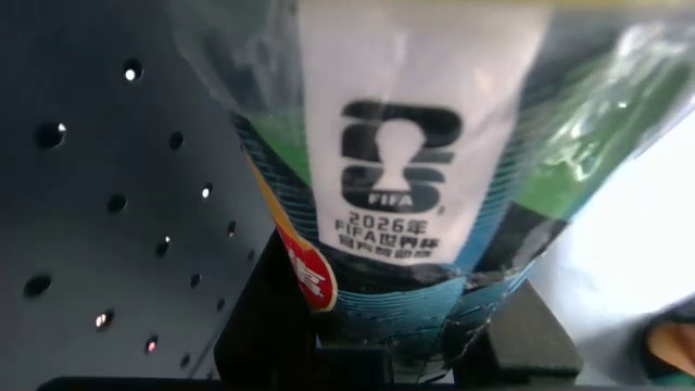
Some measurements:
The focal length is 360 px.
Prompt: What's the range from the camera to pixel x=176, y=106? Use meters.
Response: 0.100

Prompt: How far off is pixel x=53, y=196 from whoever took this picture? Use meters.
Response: 0.076

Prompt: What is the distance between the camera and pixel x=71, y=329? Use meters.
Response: 0.089

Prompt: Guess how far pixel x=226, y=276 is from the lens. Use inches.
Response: 5.9

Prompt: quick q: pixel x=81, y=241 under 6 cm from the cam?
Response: no

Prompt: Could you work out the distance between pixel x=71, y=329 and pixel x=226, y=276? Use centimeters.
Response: 6.4

